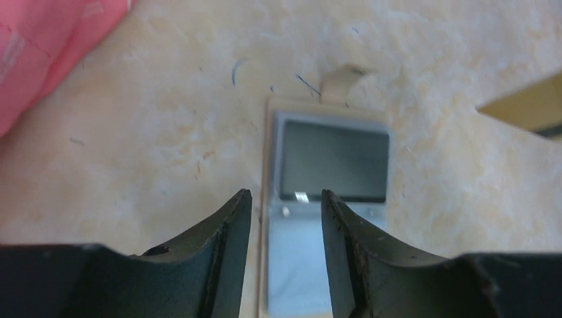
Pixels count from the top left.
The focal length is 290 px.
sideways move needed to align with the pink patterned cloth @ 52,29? 9.8 cm left
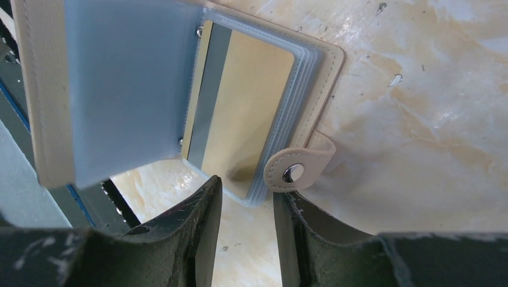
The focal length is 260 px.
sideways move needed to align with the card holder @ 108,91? 6.6 cm left
